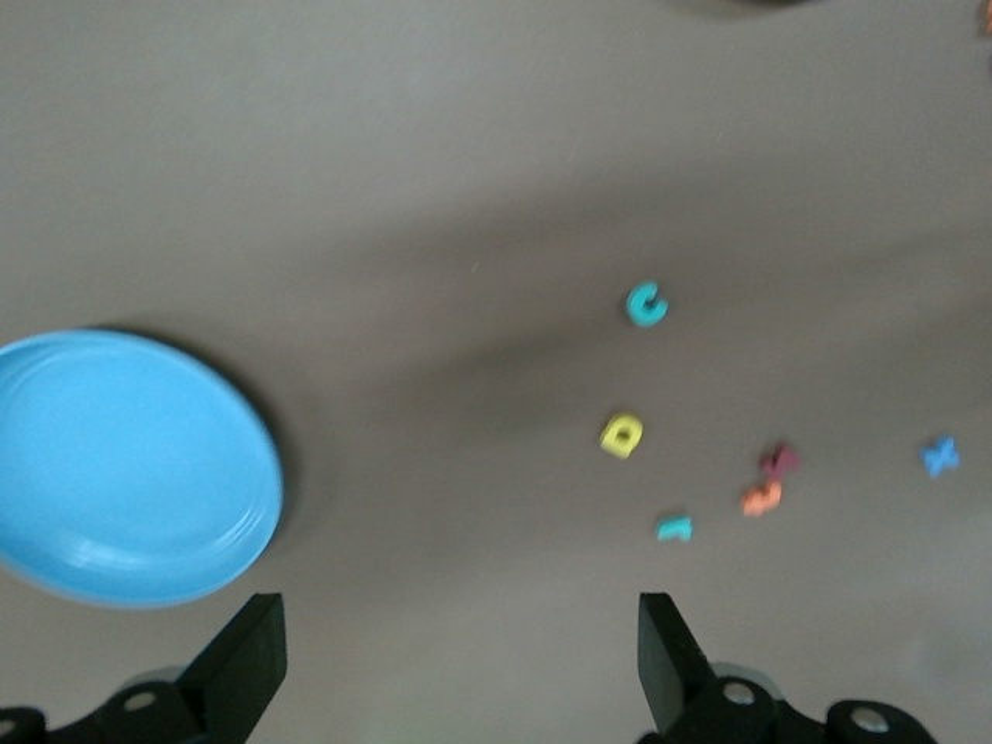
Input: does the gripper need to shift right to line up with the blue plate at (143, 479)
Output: Nope
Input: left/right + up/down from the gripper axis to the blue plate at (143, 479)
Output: Left 9.0 inches, down 1.0 inches
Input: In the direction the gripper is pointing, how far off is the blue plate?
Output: 9.2 inches
